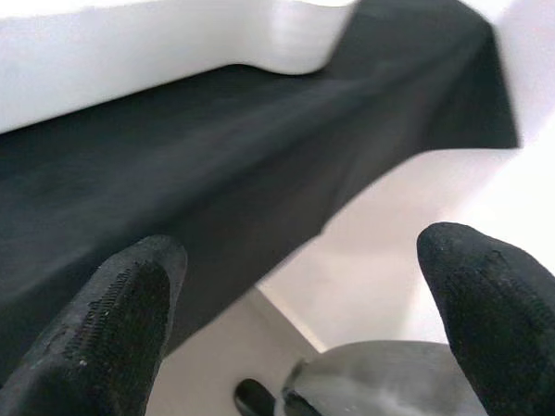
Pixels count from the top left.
(1) What distance is point column 353, row 107 from the camera at in mm?
Solution: Approximately 220 millimeters.
(2) Point column 469, row 196 to point column 327, row 408, how far in mm?
Solution: Somewhere around 293 millimeters.
(3) distance from camera to point column 276, row 136 in mm?
Solution: Estimated at 179 millimeters.
